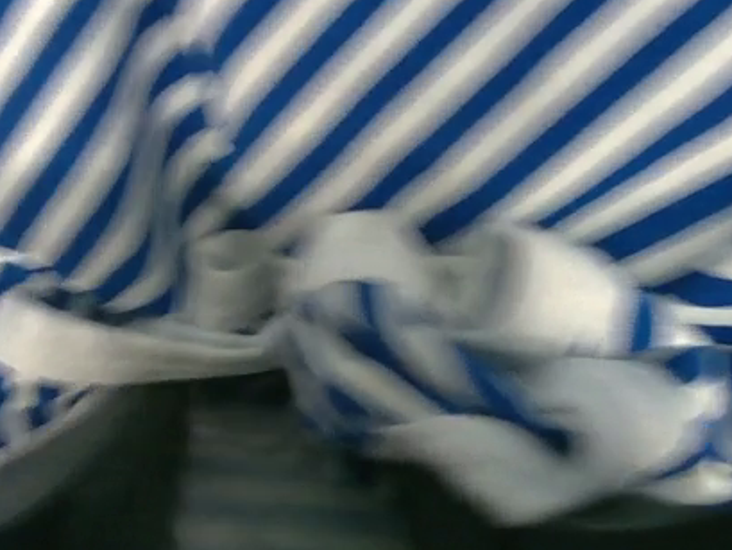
Estimate depth: the striped cloth at (448,90). Answer in centimeters. No need to be exact. Digits only. Answer: 10
What's the distance from my viewpoint to the surface at (392,124), in centimeters? No need to be exact. Digits only. Answer: 10
how far apart the striped cloth at (448,90) and the surface at (392,124)
Answer in centimeters. No need to be exact. Digits only. Answer: 1
What distance separates the surface at (9,292) from the camera, in centimeters? No need to be exact. Digits only. Answer: 11
